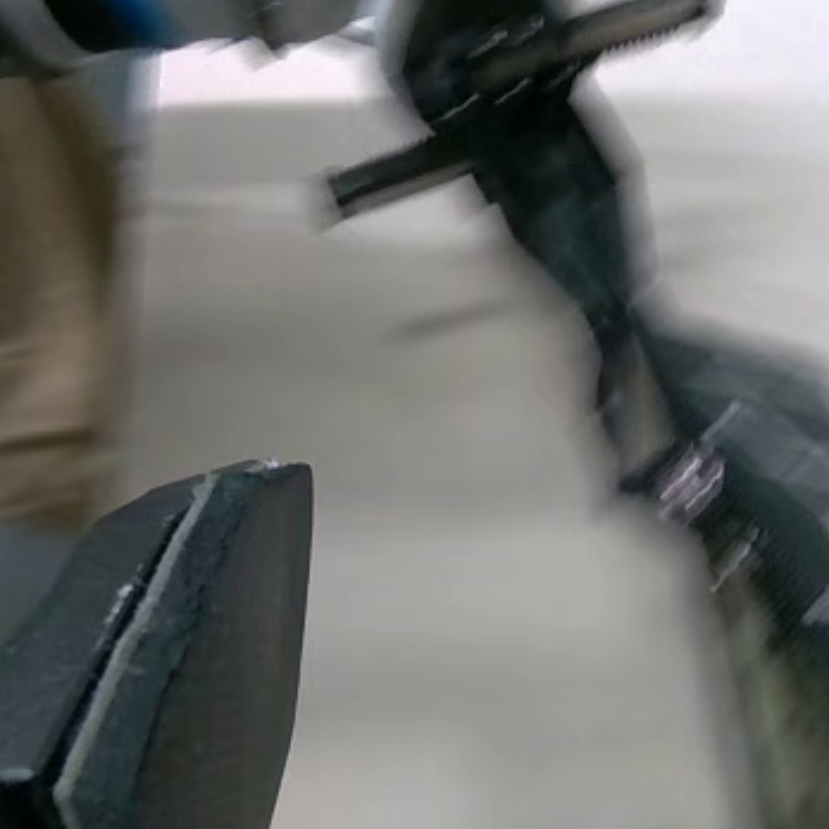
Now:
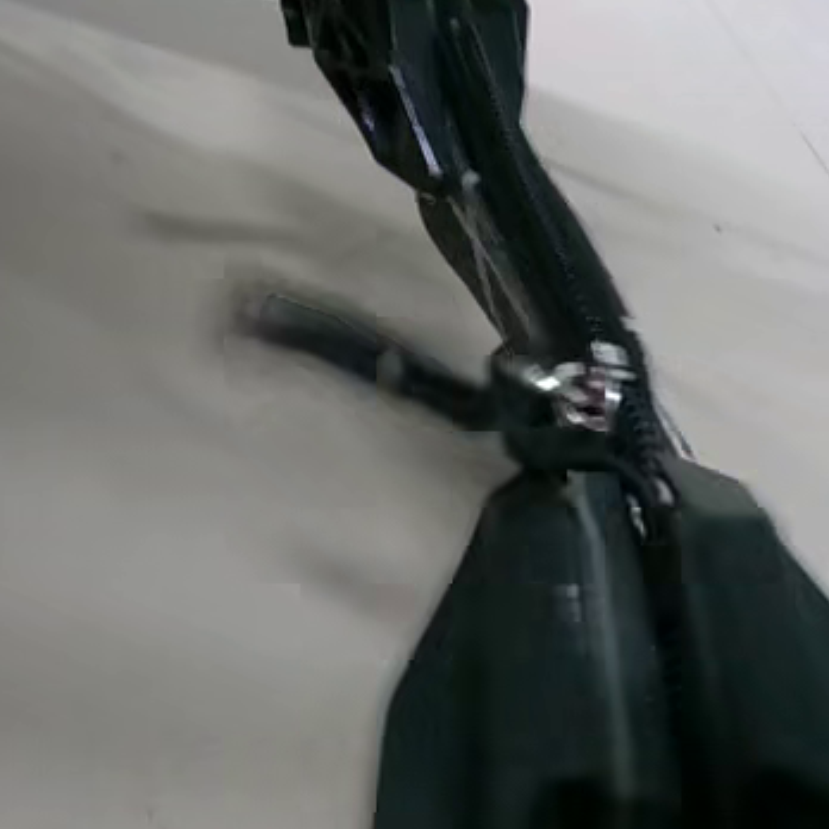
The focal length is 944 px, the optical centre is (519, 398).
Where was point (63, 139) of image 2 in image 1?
[337, 280]
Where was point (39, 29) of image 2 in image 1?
[294, 199]
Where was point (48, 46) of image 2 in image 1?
[304, 210]
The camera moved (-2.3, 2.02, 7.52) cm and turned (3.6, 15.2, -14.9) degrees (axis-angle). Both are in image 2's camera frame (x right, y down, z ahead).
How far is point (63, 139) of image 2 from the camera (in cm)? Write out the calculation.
Match in image 1: (337, 280)
Lens distortion: small
Without the rotation = (337, 280) rotated by (-3.6, -15.2, 14.9) degrees = (95, 251)
Parallax in y = 251 − 139 = 112 px
Pixels from centre = 251 − 398 = -147 px
Depth = (focal length × move down − pixels from centre × move ahead) / parallax = (944 × 2.02 − (-147) × 7.52) / 112 = (1906.88 − (-1105.44)) / 112 = 3012.32 / 112 = 26.9 cm
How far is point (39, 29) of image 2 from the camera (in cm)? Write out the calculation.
Match in image 1: (294, 199)
Lens distortion: too large to triangulate
Estimated depth ≈ 29.2 cm
